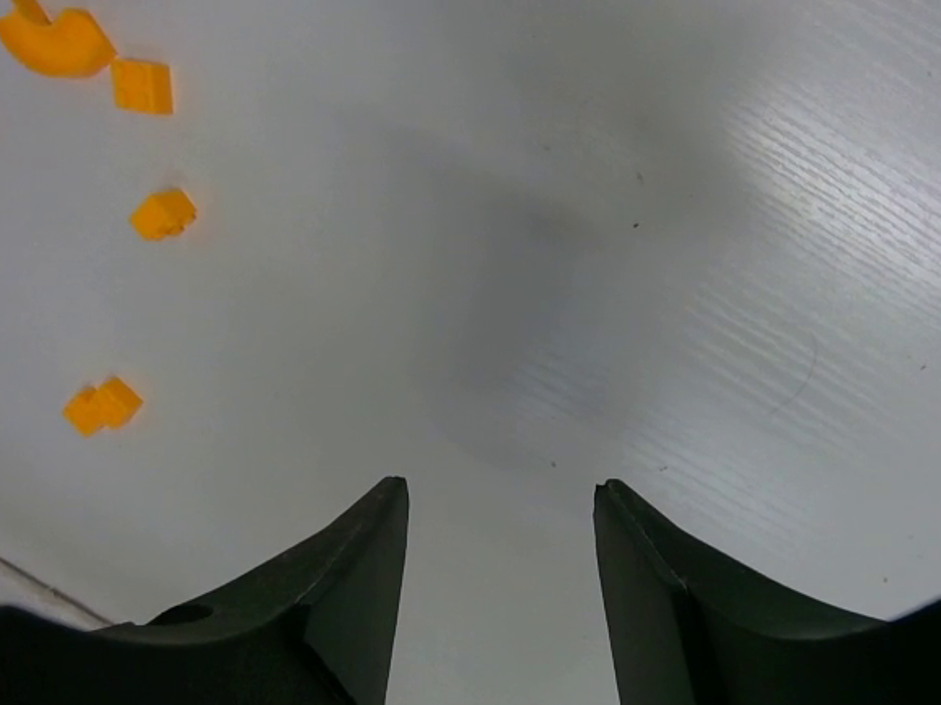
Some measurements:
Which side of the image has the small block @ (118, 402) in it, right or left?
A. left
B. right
A.

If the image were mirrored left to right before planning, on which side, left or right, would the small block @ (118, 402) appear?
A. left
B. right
B.

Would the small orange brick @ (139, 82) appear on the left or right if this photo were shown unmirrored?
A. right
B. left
B.

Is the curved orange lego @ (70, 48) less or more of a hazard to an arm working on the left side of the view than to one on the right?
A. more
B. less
A.

